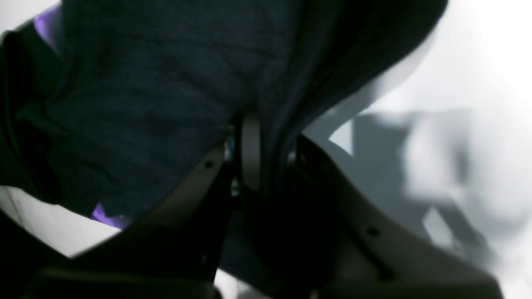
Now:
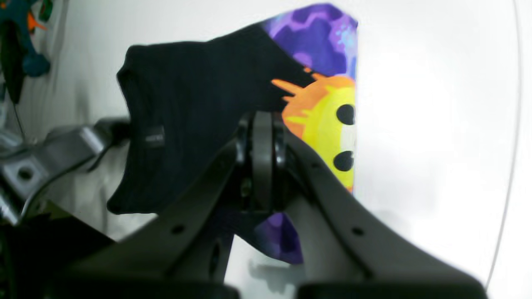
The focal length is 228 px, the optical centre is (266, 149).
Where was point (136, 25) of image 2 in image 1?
out of view
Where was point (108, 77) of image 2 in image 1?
out of view
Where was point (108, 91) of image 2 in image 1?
out of view
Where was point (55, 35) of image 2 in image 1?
out of view
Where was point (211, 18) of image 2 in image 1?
out of view
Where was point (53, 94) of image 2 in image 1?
out of view
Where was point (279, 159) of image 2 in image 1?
moved
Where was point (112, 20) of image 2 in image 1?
out of view
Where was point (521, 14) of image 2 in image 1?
out of view
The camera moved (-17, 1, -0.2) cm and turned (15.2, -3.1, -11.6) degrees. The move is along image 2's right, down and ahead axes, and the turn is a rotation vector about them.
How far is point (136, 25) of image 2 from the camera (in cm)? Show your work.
In image 1: out of view, so can't triangulate
Depth by eye ≈ 33.6 cm
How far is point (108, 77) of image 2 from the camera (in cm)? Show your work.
In image 1: out of view, so can't triangulate
Depth by eye ≈ 36.5 cm
